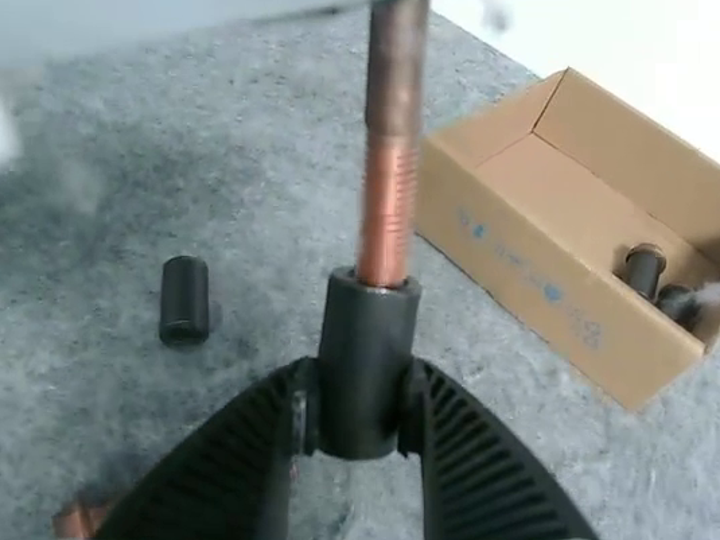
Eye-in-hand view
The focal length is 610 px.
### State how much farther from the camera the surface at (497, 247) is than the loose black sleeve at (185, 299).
1.6 inches

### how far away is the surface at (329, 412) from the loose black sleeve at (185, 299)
5.1 inches

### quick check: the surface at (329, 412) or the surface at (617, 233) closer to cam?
the surface at (329, 412)

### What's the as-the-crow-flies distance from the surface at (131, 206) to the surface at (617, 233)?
10.4 inches

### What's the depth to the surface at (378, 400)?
4.9 inches

